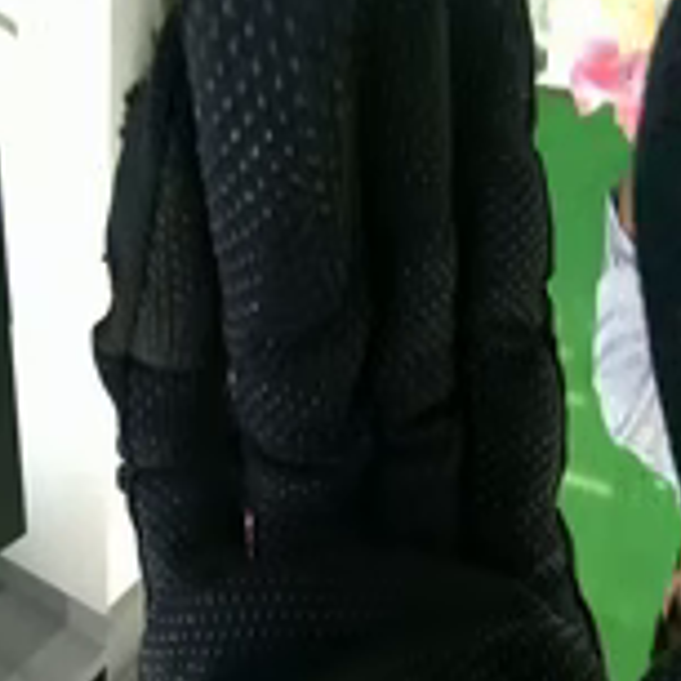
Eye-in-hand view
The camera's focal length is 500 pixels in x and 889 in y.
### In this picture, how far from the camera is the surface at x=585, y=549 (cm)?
128.7 cm

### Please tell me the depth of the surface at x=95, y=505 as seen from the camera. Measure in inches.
89.5 in

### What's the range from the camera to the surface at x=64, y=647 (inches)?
99.7 in

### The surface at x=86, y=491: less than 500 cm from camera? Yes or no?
yes

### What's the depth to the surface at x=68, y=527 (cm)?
230.9 cm

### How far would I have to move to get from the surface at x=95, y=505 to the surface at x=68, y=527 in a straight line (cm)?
16.1 cm

